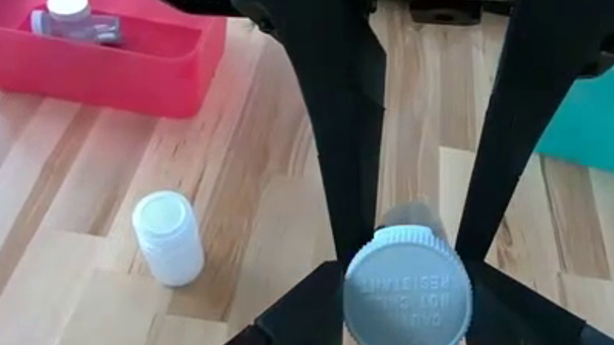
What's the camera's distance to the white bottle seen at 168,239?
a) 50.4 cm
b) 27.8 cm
b
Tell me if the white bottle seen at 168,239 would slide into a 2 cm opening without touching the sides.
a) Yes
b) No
b
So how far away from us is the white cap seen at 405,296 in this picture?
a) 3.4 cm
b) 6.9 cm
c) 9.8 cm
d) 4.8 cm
c
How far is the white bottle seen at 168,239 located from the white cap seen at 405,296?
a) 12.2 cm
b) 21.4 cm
b
